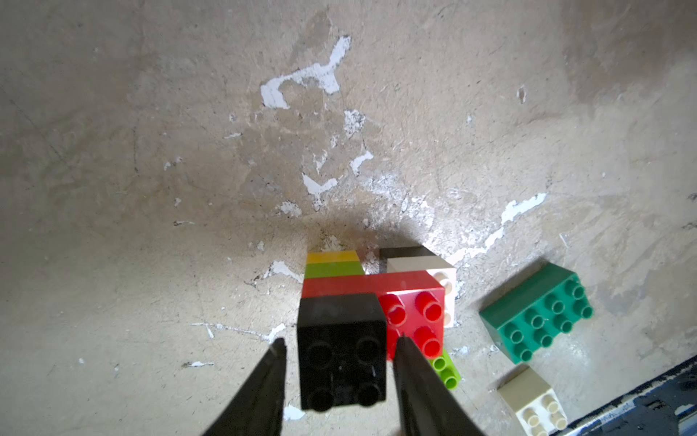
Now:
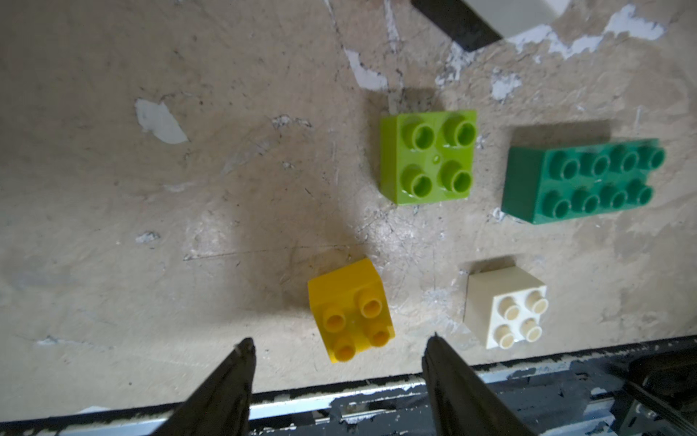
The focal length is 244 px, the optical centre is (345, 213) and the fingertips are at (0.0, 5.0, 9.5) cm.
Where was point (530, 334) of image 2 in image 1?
[558, 423]
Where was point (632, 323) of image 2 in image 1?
[677, 345]
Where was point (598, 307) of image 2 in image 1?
[629, 352]
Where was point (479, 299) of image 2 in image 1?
[512, 407]
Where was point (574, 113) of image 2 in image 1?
[512, 269]
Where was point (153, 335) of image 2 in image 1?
out of view
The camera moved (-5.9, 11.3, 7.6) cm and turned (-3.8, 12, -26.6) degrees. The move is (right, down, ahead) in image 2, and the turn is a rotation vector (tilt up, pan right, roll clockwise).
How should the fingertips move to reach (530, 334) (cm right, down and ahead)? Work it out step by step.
In image 1: (558, 423)
Lens distortion: small
With the camera's turn undone = (558, 423) rotated by (3.8, -12, 26.6) degrees = (384, 428)
Shift in x = 384 − 530 = -146 px
Pixels from centre = 384 − 345 = 39 px
Depth = (focal length × move right − pixels from centre × move ahead) ÷ shift = (244 × (-5.9) − 39 × 7.6) ÷ (-146) = (-1439.6 − 296.4) ÷ (-146) = -1736 ÷ (-146) = 11.9 cm
Right of the camera ≈ 9.0 cm
Down from the camera ≈ 5.5 cm
Offset = (right, down, depth) − fingertips = (9.0, 5.5, 11.9) − (0.0, 5.0, 9.5) = (9.0, 0.5, 2.4) cm
Between the fingers? no
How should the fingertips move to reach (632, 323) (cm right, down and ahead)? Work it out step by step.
In image 1: (677, 345)
Lens distortion: small
With the camera's turn undone = (677, 345) rotated by (3.8, -12, 26.6) degrees = (490, 398)
Shift in x = 490 − 632 = -142 px
Pixels from centre = 490 − 345 = 145 px
Depth = (focal length × move right − pixels from centre × move ahead) ÷ shift = (244 × (-5.9) − 145 × 7.6) ÷ (-142) = (-1439.6 − 1102) ÷ (-142) = -2541.6 ÷ (-142) = 17.9 cm
Right of the camera ≈ 21.1 cm
Down from the camera ≈ 7.6 cm
Offset = (right, down, depth) − fingertips = (21.1, 7.6, 17.9) − (0.0, 5.0, 9.5) = (21.1, 2.6, 8.4) cm
Between the fingers? no
